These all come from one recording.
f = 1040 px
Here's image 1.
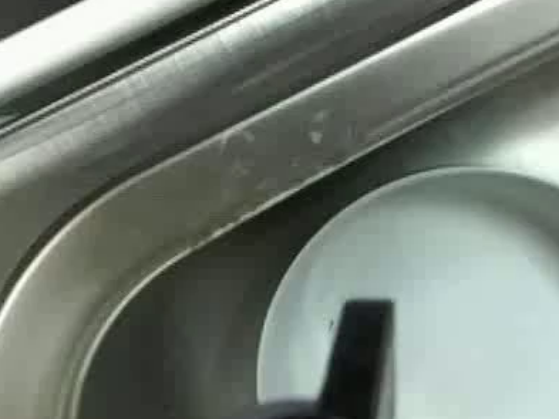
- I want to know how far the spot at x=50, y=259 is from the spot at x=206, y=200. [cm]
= 5.1
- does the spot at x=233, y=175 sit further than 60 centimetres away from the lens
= no
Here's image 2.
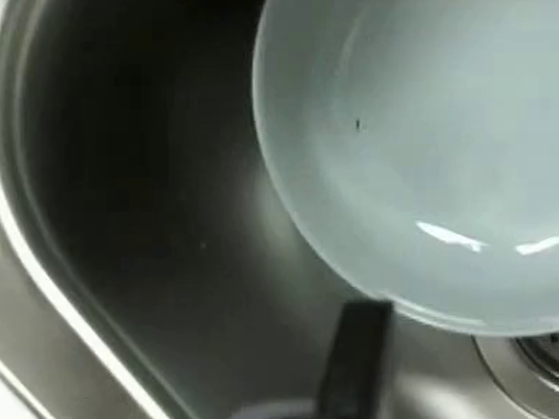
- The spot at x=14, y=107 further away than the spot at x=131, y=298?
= no
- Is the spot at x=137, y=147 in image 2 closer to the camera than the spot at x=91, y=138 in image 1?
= no
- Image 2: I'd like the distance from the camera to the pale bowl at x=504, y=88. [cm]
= 42.8
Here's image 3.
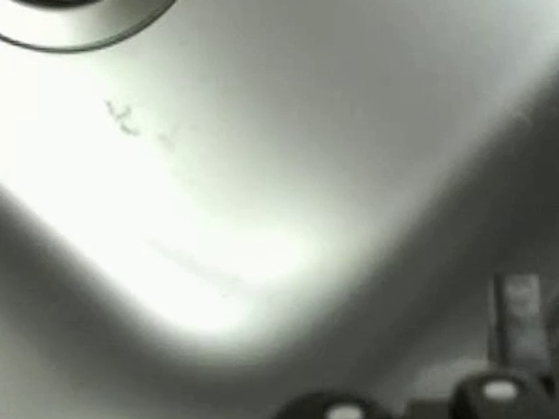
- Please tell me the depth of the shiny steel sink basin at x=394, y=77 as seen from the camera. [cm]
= 36.1
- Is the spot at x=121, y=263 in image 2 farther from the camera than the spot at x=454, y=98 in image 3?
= yes
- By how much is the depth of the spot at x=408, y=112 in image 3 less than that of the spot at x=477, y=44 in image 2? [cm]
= 6.8
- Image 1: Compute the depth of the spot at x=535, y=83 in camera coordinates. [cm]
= 47.1
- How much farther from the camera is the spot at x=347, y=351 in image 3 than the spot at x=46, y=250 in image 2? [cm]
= 6.7
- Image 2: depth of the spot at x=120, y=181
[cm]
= 42.7
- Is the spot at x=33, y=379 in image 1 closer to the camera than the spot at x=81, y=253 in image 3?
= yes
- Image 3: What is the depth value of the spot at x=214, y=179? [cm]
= 38.7
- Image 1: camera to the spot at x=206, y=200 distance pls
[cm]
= 33.9
